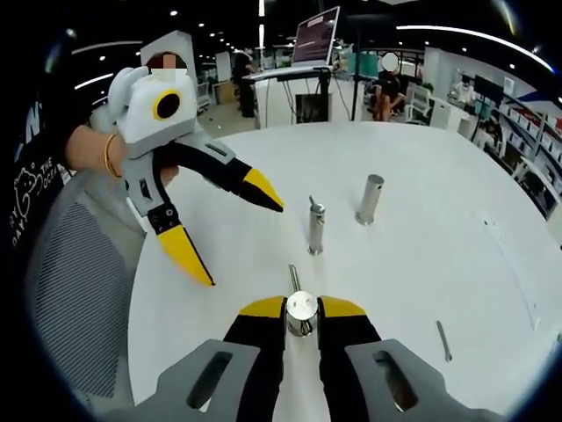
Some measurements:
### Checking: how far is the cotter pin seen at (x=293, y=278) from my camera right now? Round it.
Depth: 18 centimeters.

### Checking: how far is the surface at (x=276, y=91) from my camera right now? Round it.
Depth: 163 centimeters.

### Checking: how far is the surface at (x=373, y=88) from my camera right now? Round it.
Depth: 176 centimeters.

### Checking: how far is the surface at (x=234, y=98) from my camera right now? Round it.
Depth: 381 centimeters.

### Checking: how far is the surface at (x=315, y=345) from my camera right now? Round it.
Depth: 13 centimeters.

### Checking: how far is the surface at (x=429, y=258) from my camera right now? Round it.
Depth: 18 centimeters.

